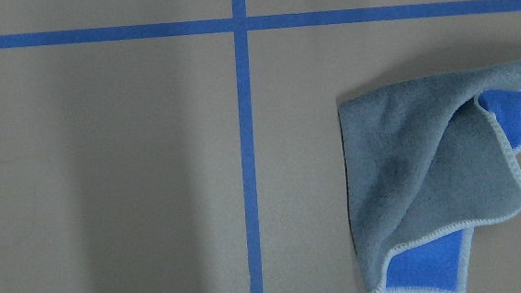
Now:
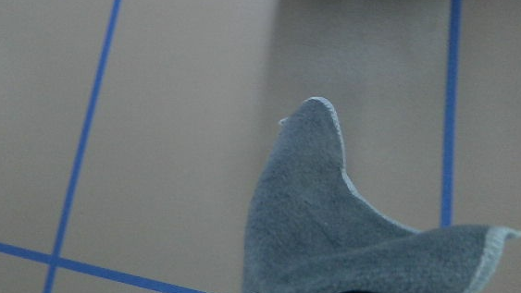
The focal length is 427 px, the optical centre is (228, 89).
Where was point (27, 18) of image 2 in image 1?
out of view
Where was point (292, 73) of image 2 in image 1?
out of view
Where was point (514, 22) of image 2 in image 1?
out of view
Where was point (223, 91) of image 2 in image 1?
out of view
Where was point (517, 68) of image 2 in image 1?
out of view
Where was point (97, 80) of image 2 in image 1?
out of view
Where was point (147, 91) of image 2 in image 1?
out of view
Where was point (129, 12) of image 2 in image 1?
out of view
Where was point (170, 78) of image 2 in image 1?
out of view
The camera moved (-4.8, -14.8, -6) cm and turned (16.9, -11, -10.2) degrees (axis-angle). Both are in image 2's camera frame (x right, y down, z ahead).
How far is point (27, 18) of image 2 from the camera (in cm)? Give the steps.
Match in image 1: out of view, so can't triangulate
Depth ~ 52.3 cm
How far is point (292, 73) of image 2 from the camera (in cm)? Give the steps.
Match in image 1: out of view, so can't triangulate
Depth ~ 43.7 cm
